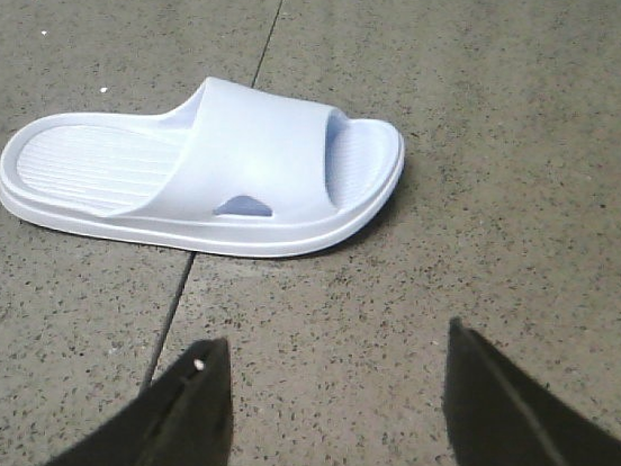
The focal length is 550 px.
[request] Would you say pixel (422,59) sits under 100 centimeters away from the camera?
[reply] Yes.
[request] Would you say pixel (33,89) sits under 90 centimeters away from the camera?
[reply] Yes.
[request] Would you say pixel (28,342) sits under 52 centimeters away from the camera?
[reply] Yes.
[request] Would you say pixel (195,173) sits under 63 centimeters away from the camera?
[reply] Yes.
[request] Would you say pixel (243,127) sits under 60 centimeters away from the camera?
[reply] Yes.
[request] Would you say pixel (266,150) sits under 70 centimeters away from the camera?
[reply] Yes.
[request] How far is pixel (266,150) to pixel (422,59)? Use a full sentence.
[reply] The vector from pixel (266,150) to pixel (422,59) has a length of 20.3 centimeters.
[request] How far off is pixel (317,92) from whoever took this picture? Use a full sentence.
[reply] In camera coordinates, pixel (317,92) has a depth of 41.5 centimeters.
